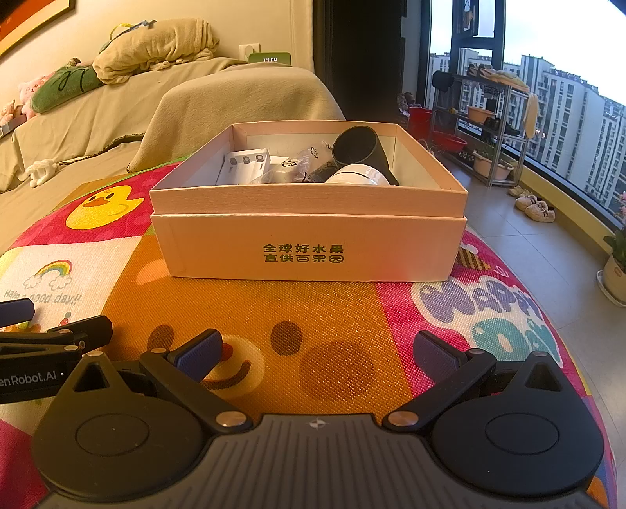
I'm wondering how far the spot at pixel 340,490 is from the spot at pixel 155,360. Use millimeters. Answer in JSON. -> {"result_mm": 68}
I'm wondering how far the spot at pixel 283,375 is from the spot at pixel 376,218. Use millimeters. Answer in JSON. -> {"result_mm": 97}
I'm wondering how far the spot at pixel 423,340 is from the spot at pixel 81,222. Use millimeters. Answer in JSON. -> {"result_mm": 368}
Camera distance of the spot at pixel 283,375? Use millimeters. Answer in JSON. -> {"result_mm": 137}
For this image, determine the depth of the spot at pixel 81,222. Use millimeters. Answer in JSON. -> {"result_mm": 262}
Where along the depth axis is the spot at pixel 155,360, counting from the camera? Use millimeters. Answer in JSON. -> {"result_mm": 77}
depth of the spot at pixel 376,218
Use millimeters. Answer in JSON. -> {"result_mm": 159}
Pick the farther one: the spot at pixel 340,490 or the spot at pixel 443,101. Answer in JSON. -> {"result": "spot at pixel 443,101"}
